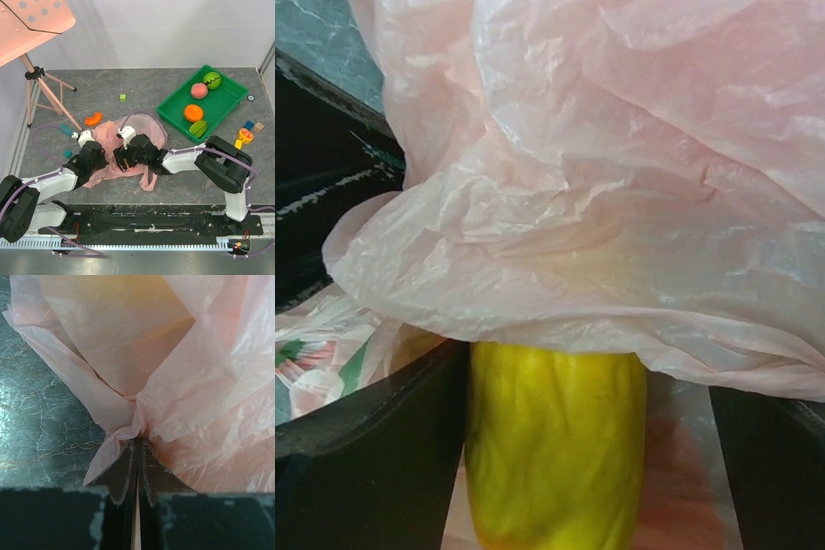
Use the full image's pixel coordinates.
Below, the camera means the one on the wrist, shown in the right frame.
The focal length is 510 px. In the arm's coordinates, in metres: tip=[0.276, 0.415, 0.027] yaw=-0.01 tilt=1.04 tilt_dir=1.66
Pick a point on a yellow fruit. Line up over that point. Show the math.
Yellow fruit: pixel (559, 462)
Spot straight below the gripper: (590, 345)
Error right in the picture: about 0.000 m
Error up in the picture: about -0.027 m
Picture right, in the arm's axes = (cos(yaw), sin(yaw)) = (cos(-0.01), sin(-0.01)) = (1.000, -0.010)
Picture up, in the arm's axes = (-sin(yaw), cos(yaw)) = (0.010, 1.000)
Move = error right * picture right + error up * picture up = 0.000 * (1.000, -0.010) + (-0.027) * (0.010, 1.000) = (0.000, -0.027) m
Goal = tip + move = (0.276, 0.415) + (0.000, -0.027) = (0.276, 0.388) m
Distance to move = sqrt(0.000^2 + (-0.027)^2) = 0.027 m
Lined up before the move (within 0.02 m)? 0.027 >= 0.02, so no
